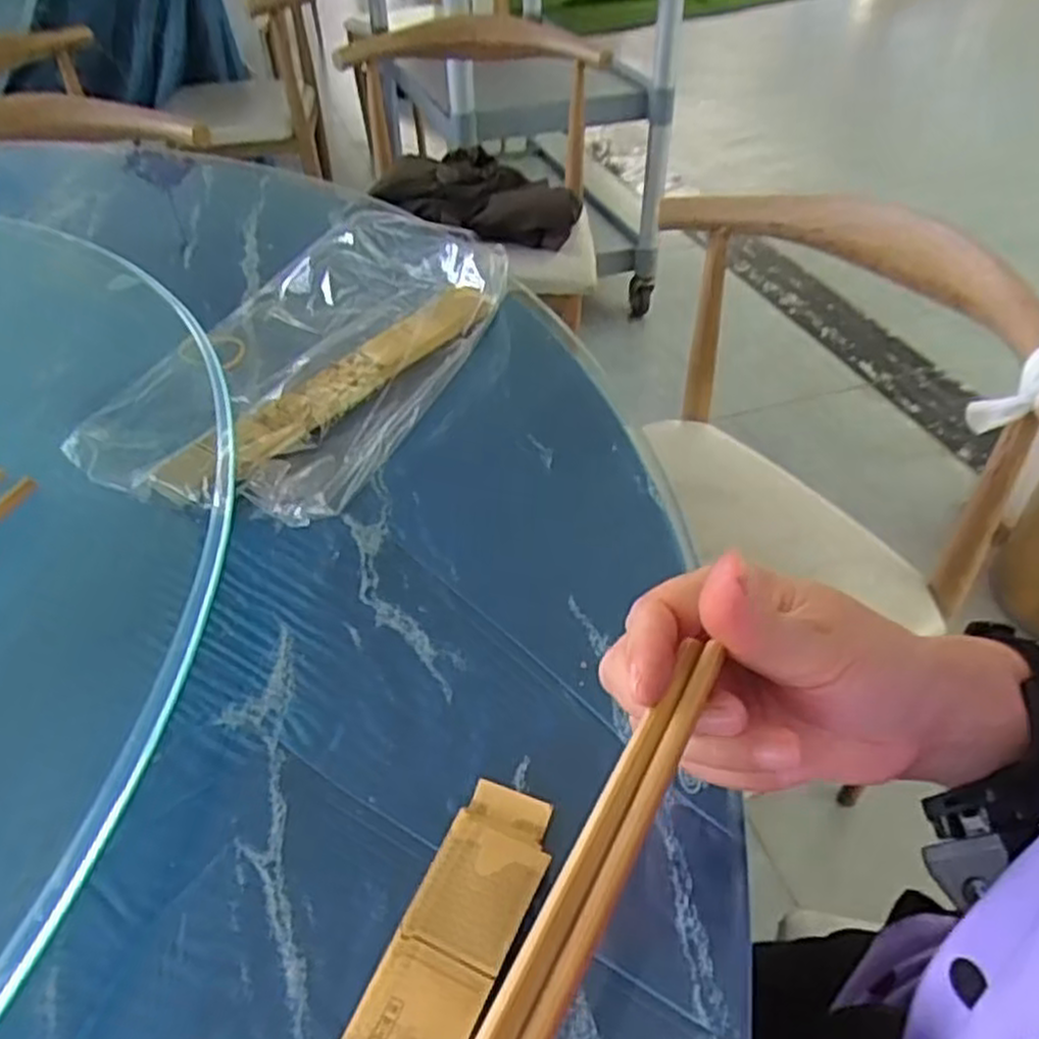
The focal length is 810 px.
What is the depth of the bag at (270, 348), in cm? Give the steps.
Endpoints: (169, 500), (494, 244)
Physical size ≈ 26.2 cm
Size in the image = √((494 - 169)² + (500 - 244)²) = 414 px
Distance = focal length · physical size / size in the image = 810 · 26.2 / 414 = 51.3 cm
